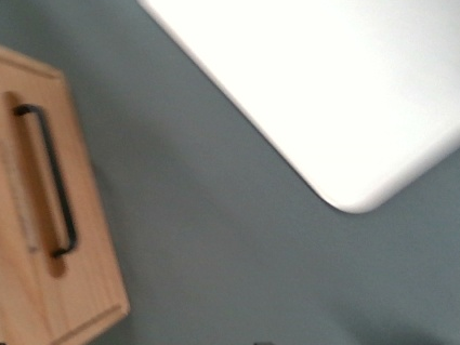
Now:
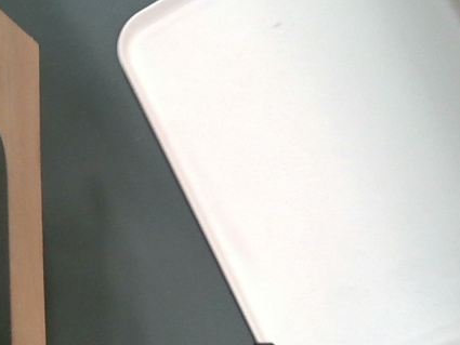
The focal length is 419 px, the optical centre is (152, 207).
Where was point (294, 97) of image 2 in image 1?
out of view
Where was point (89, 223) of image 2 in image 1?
[158, 130]
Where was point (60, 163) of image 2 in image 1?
[126, 93]
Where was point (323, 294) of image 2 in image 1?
[349, 126]
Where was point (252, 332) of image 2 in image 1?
[300, 173]
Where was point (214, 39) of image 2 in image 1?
out of view
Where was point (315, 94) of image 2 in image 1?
out of view
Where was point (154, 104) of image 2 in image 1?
[183, 26]
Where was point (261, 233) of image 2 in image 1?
[288, 94]
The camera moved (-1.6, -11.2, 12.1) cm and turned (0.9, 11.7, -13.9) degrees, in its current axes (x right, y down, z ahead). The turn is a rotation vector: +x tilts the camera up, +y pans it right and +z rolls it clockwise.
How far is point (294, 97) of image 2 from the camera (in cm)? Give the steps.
Same point in image 1: out of view, so can't triangulate
Depth ≈ 35.7 cm
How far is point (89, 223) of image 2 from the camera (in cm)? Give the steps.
Same point in image 1: (158, 130)
Lens distortion: small
Corrected for the turn = (158, 130) rotated by (-0.9, -11.7, 13.9) degrees = (90, 129)
Disparity in y = 129 - 223 = -94 px
Pixels from centre = 129 - 207 = -78 px
Depth = (focal length × move down - pixels from centre × move ahead) / disparity = (419 × (-11.2) - (-78) × 12.1) / (-94) = (-4692.8 - (-943.8)) / (-94) = -3749 / (-94) = 39.9 cm
